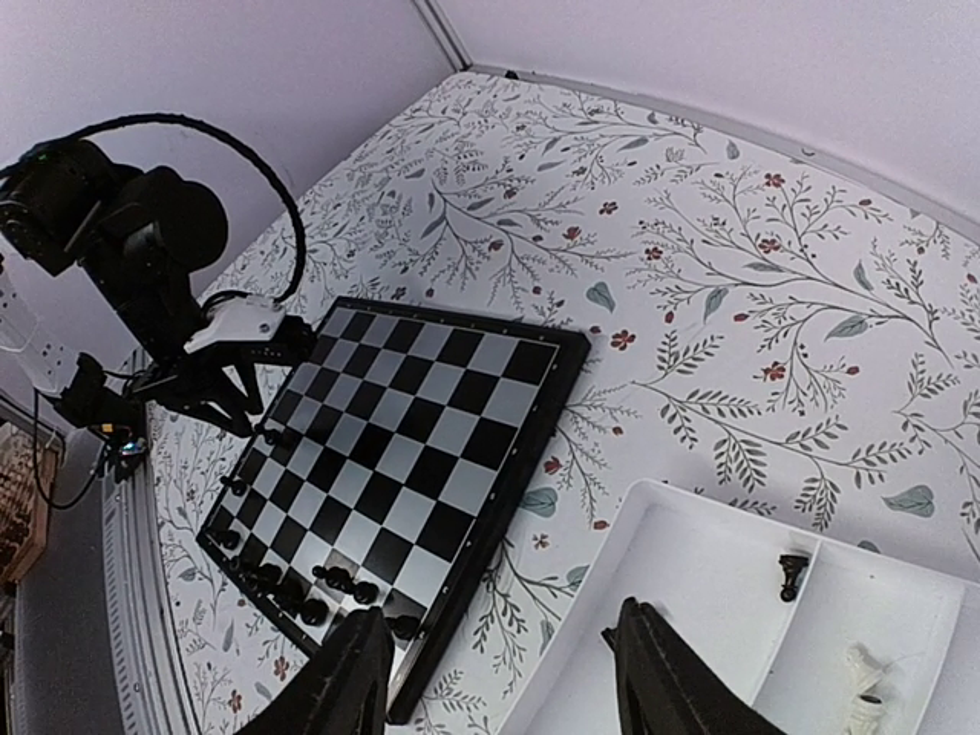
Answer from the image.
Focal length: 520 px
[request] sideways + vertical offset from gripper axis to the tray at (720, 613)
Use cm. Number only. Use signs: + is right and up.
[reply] (11.7, -12.7)
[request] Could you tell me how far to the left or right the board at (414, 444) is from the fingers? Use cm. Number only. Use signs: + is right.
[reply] -5.5
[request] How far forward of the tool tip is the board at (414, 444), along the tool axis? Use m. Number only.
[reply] 0.243
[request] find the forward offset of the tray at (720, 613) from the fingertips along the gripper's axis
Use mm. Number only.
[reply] 91
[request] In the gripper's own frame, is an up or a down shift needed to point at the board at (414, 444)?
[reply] down
